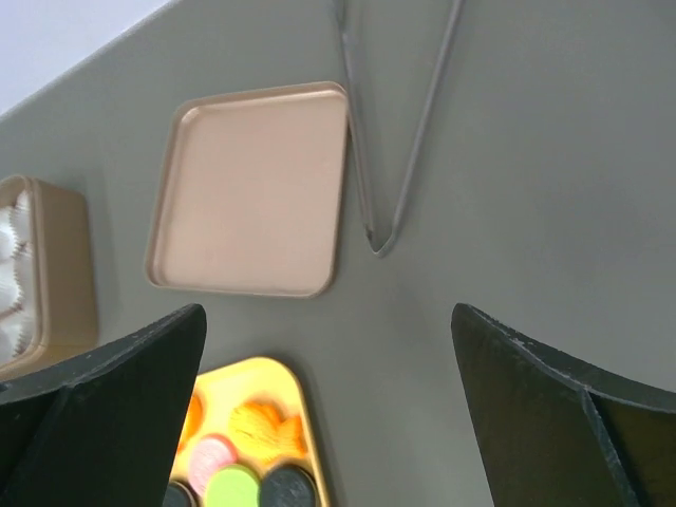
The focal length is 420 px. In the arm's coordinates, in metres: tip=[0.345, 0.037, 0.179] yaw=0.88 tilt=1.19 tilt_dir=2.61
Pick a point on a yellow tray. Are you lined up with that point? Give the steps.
Yellow tray: pixel (257, 379)
Where the gripper would land, going straight down: (413, 345)
Error right in the image ≈ -0.125 m
Error up in the image ≈ -0.024 m
Image right, in the arm's axes = (cos(yaw), sin(yaw)) = (cos(0.88), sin(0.88)) = (0.637, 0.771)
Image up, in the arm's axes = (-sin(yaw), cos(yaw)) = (-0.771, 0.637)
Move = error right · image right + error up · image up = -0.125 · (0.637, 0.771) + (-0.024) · (-0.771, 0.637) = (-0.061, -0.112) m
New position = tip + move = (0.345, 0.037) + (-0.061, -0.112) = (0.284, -0.075) m
Distance to move = √((-0.061)² + (-0.112)²) = 0.128 m
Lined up (within 0.02 m)? 0.128 ≥ 0.02, so no
